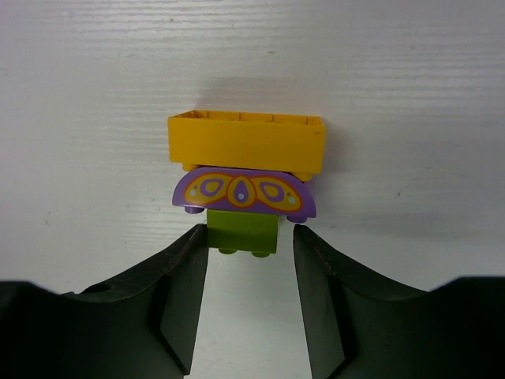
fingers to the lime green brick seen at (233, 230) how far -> Estimated at 1.3cm.
